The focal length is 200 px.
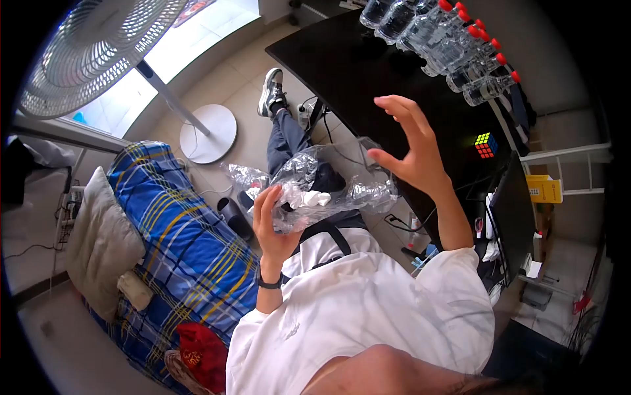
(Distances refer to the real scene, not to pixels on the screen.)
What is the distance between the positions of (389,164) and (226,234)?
697 mm

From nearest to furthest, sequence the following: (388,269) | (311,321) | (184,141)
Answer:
(311,321) < (388,269) < (184,141)

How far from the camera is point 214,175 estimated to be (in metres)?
1.043

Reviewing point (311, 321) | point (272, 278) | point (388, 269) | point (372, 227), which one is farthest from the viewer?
point (372, 227)

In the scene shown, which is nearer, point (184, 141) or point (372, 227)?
point (184, 141)

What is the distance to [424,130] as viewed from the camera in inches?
8.67

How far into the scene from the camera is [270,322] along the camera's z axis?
1.231ft

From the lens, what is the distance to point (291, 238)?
0.351 metres

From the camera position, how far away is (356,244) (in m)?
0.552

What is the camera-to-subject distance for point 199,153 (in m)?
0.966

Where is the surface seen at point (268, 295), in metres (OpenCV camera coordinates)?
(-0.089, 0.182, 0.404)

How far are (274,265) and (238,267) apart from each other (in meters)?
0.325

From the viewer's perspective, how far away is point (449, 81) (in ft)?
1.370

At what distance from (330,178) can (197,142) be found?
0.910 meters

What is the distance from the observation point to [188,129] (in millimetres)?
933

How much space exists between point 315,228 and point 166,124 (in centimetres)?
110.2

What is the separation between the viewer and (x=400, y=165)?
10.17 inches

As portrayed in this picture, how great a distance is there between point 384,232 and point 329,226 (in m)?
0.781

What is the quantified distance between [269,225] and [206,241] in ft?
1.250

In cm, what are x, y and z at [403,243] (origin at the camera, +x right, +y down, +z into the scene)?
(60.5, 21.6, 119.6)

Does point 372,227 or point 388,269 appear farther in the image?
point 372,227

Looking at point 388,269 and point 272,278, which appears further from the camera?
point 388,269

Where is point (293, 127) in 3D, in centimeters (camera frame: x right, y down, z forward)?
(-6.9, -36.2, 83.1)
